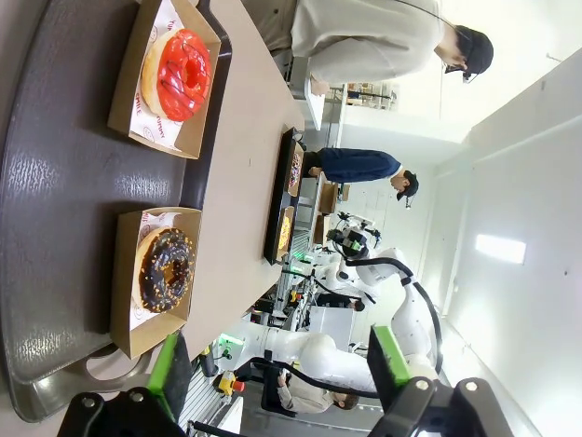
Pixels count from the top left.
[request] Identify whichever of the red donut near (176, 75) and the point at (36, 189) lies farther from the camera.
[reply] The red donut near (176, 75), by depth.
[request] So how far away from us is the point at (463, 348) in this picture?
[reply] The depth is 3.05 m.
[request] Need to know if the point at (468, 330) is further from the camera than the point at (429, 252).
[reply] nope
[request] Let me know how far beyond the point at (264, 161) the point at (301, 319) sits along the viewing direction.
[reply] 2.01 m, approximately.
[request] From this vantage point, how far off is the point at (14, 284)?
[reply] 0.17 m or so.
